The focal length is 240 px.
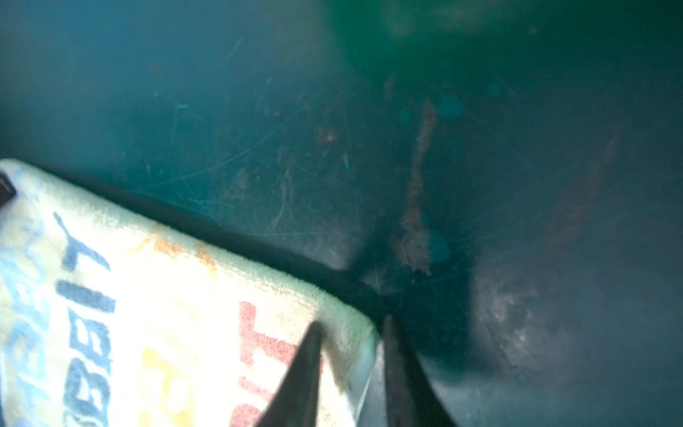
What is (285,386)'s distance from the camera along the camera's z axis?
2.48 inches

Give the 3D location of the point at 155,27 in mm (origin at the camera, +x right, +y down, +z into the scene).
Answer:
(-88, -74, 112)

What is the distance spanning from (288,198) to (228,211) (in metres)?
0.033

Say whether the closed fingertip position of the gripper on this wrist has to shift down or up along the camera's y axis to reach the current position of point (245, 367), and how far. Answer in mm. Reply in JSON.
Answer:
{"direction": "down", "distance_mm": 21}

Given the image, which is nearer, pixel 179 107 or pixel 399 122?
pixel 399 122

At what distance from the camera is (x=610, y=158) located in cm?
7.0

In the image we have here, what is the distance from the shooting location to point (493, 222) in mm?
81

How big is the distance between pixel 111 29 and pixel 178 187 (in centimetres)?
8.2

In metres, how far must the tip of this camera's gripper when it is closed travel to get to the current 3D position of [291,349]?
0.022

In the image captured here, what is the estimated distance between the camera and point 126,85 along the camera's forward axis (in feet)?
0.398

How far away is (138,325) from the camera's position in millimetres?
123

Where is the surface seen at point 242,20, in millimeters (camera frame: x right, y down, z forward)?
(-42, -68, 98)

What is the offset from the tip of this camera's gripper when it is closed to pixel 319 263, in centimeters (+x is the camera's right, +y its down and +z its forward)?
(-0.9, -2.4, 0.8)

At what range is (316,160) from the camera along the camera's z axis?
0.316ft

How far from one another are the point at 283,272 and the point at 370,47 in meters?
0.092

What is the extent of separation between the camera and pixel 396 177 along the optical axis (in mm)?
88

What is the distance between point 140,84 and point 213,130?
0.049m

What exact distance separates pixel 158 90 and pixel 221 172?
0.166 feet

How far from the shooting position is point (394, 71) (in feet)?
0.275

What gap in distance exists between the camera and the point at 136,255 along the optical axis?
0.118m

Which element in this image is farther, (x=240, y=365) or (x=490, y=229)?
(x=240, y=365)

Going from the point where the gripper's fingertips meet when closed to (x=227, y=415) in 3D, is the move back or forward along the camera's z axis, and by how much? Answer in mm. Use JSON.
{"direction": "forward", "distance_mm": 19}

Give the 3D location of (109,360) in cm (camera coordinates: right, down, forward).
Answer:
(-13.0, 8.5, 13.3)

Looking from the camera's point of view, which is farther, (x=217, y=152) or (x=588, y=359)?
(x=217, y=152)

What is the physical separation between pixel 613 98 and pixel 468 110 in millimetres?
38
